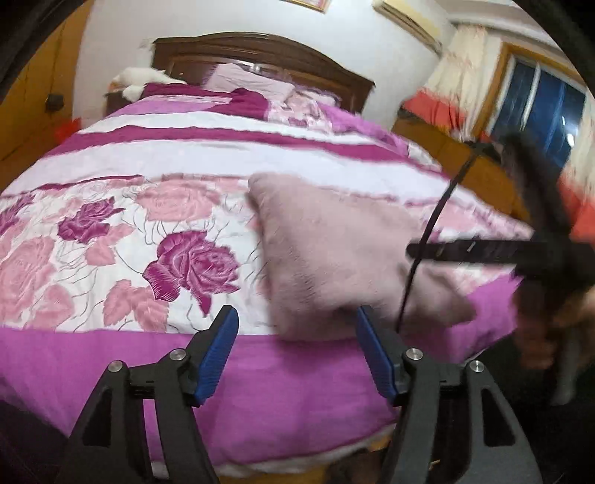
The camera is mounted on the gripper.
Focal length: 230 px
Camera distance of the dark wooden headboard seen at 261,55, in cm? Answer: 137.4 centimetres
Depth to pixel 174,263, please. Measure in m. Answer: 0.193 metres
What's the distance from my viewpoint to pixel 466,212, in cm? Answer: 51.4 centimetres
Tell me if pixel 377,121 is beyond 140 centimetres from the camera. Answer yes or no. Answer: yes
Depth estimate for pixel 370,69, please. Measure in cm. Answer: 166.1 centimetres
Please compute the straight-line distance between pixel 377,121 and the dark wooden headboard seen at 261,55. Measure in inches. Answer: 54.9 inches
